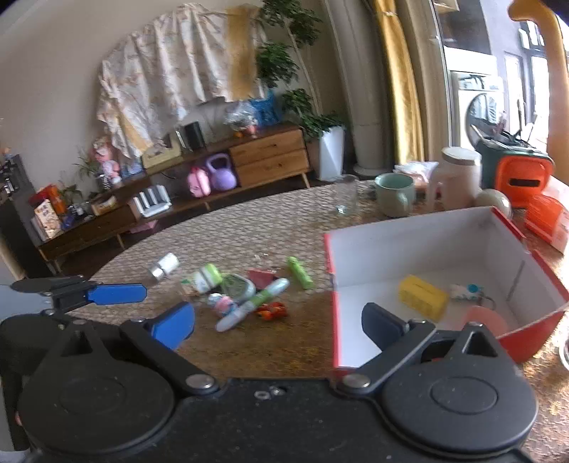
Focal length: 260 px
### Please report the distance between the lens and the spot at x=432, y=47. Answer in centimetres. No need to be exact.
Roughly 106 cm.

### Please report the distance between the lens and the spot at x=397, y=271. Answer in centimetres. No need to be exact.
Roughly 38 cm.

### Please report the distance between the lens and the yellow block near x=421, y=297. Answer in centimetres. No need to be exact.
Roughly 31 cm.

